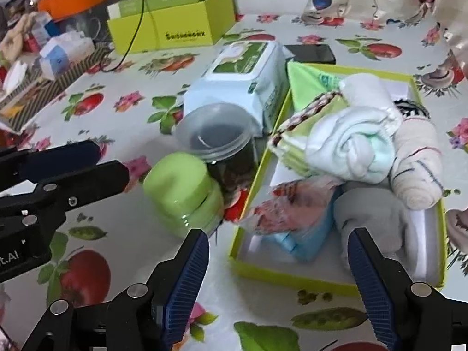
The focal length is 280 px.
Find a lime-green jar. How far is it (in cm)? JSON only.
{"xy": [186, 197], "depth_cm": 19.2}
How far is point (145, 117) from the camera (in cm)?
37.1
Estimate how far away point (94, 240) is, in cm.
23.5
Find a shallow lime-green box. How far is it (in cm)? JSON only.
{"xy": [196, 24], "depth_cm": 50.4}
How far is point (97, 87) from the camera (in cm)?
47.0
